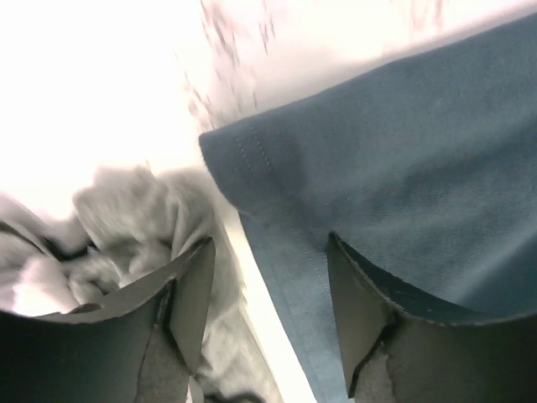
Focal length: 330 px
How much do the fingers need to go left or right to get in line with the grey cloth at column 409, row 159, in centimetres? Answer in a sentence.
With respect to the gripper tips, the lateral displacement of the grey cloth at column 409, row 159 is 5 cm right.
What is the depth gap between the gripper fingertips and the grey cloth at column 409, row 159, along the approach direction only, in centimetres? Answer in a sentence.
The grey cloth at column 409, row 159 lies ahead of the gripper tips, along the gripper axis, by 1 cm.
